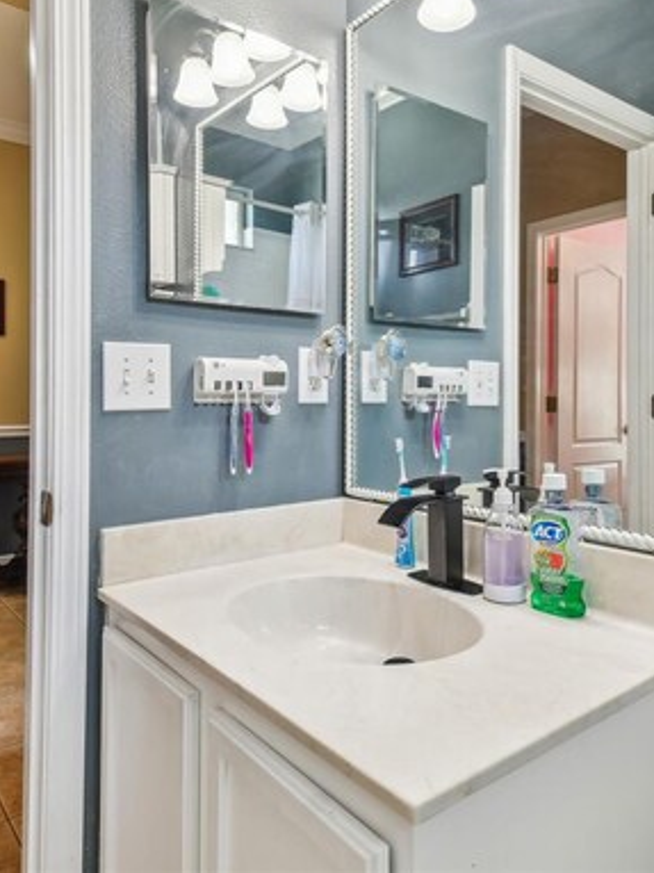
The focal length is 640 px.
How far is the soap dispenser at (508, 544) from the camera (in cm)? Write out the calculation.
Edge pixels: (506, 486), (504, 604)
True size ≈ 18.9 cm
Size in the image = √((506 − 504)² + (604 − 486)²) = 118 px
Distance from the camera = focal length × true size / size in the image = 640 × 18.9 / 118 = 102.5 cm
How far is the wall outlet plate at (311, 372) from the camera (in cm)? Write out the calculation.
Edge pixels: (312, 346), (312, 404)
True size ≈ 12.8 cm
Size in the image = 404 − 346 = 58 px
Distance from the camera = focal length × true size / size in the image = 640 × 12.8 / 58 = 141.2 cm
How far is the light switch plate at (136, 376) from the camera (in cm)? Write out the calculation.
Edge pixels: (136, 341), (136, 412)
True size ≈ 12.9 cm
Size in the image = 412 − 341 = 71 px
Distance from the camera = focal length × true size / size in the image = 640 × 12.9 / 71 = 116.3 cm
